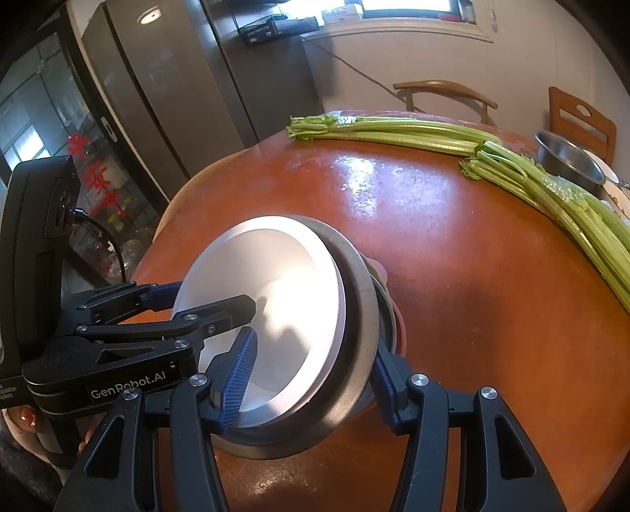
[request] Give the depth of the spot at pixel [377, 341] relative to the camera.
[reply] 10 cm
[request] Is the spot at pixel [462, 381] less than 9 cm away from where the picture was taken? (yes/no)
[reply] no
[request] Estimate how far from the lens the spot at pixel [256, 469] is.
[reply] 15 cm
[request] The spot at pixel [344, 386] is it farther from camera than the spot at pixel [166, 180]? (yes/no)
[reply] no
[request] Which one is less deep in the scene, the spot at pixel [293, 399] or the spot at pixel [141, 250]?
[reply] the spot at pixel [293, 399]
